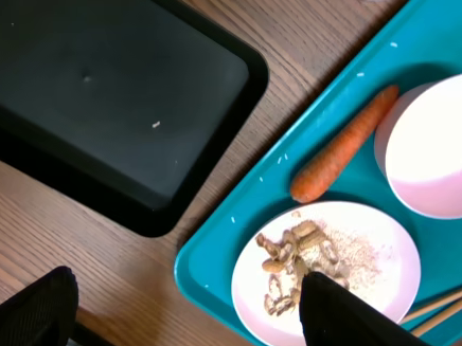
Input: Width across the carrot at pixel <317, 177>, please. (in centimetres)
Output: 2.3 cm
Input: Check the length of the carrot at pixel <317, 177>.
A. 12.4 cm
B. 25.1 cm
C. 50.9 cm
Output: A. 12.4 cm
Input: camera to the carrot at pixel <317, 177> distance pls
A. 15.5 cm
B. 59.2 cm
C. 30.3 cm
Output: C. 30.3 cm
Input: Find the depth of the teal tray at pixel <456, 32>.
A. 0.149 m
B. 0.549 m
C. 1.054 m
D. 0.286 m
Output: D. 0.286 m
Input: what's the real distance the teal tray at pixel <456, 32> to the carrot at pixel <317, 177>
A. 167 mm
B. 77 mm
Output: A. 167 mm
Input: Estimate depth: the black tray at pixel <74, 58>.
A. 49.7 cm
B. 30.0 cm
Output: B. 30.0 cm
